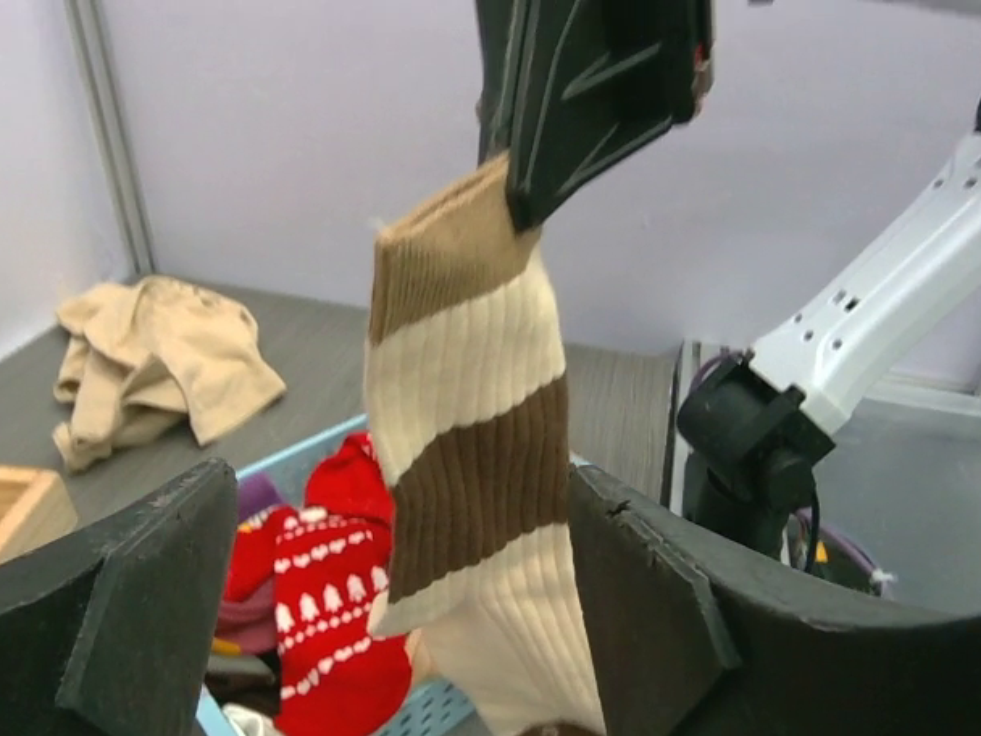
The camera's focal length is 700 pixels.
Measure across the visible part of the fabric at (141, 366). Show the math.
Physical size ≈ 20.9 cm
Edge pixels: (55, 384), (257, 343)
Size in the image = √((257 - 55)² + (384 - 343)²) = 206 px
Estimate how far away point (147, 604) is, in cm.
9.7
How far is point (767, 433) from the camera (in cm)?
42.9
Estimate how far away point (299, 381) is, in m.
0.735
